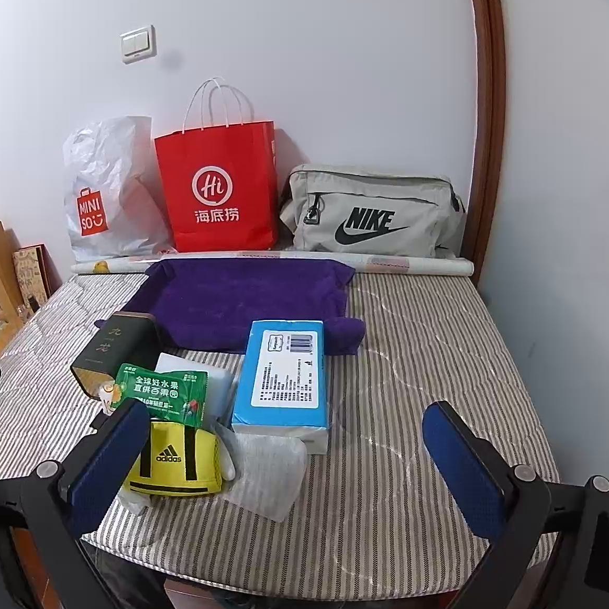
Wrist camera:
**If x increases rightward in the image, is the image x of the blue tissue pack minus the image x of the green snack packet at <173, 396> negative or positive?
Options: negative | positive**
positive

**To keep the green snack packet at <173, 396> from colliding with the blue tissue pack, which sideways direction in the image should it not be moved, right or left?
Options: right | left**
right

